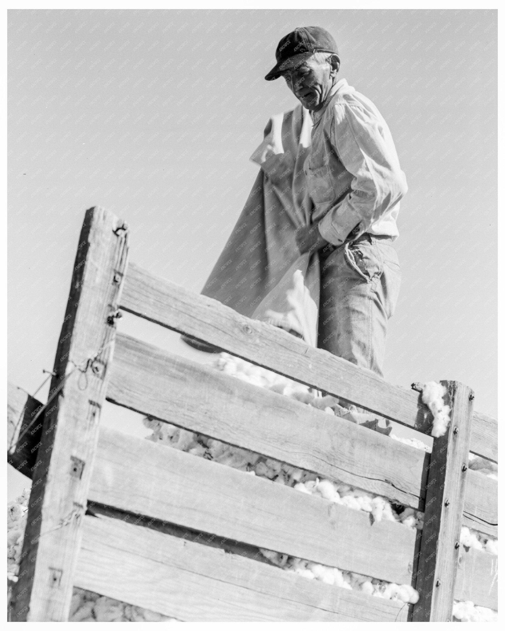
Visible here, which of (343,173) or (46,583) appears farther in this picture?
(343,173)

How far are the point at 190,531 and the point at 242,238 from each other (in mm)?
2148

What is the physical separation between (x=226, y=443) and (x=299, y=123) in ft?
7.76

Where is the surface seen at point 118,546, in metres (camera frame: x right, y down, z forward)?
(-0.37, 0.63, 2.15)

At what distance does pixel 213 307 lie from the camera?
2506mm

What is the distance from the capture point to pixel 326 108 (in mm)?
3896

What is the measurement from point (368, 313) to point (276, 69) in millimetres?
1271

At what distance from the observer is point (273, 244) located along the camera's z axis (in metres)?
4.11

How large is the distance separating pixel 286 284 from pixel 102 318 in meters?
1.68

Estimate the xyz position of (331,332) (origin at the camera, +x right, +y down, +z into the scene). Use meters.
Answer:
(0.38, 0.08, 3.74)

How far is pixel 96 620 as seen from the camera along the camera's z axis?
2260 millimetres

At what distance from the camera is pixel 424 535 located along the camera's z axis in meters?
2.94

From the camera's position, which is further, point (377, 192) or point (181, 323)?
point (377, 192)

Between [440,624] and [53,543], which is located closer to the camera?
[53,543]

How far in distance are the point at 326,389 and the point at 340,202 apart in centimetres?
129

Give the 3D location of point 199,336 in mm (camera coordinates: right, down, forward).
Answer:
(-163, 67, 2443)

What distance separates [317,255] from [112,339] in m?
1.83

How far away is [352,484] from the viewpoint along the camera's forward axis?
2.75 metres

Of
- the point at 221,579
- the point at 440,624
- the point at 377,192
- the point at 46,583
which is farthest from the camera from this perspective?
the point at 377,192

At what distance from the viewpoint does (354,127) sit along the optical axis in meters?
3.69

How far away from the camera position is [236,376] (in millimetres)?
2959

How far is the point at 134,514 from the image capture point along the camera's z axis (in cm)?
221

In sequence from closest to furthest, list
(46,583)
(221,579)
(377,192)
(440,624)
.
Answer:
(46,583) < (221,579) < (440,624) < (377,192)
